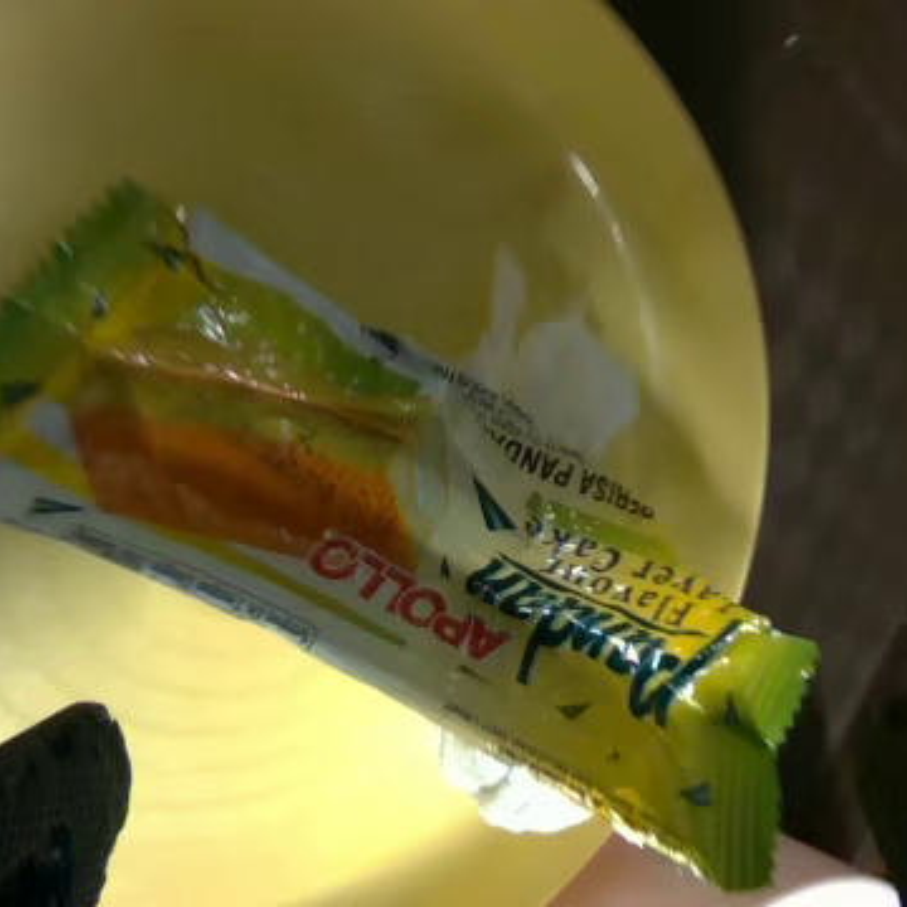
Suppose the green-and-yellow wrapper moved straight down the image without any sideways drift. Would it end up in the right half of the frame?
(a) no
(b) yes
a
Starting at the middle of the photo, does the path to the green-and-yellow wrapper head away from or towards the left border?
(a) towards
(b) away from
a
